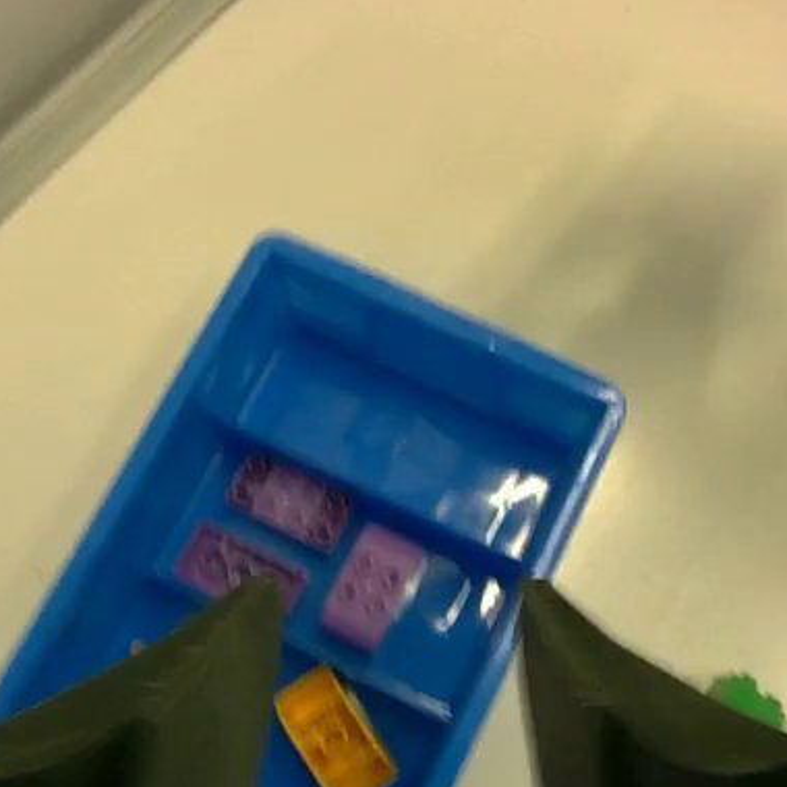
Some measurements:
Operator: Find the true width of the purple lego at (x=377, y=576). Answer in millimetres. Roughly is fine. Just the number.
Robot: 36
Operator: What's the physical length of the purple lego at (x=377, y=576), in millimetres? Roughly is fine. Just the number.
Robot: 56
